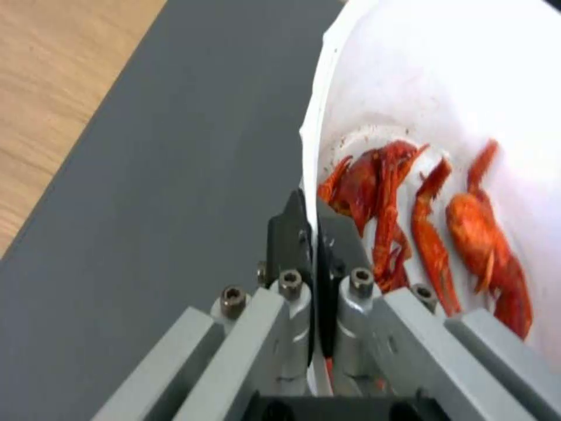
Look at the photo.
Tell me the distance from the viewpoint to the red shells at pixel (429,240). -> 20.8 cm
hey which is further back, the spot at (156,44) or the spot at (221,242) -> the spot at (156,44)
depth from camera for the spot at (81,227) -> 18.0 cm
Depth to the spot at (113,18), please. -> 23.9 cm
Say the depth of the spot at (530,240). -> 20.4 cm
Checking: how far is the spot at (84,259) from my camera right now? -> 17.4 cm
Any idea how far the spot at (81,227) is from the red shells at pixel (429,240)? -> 24.0 cm
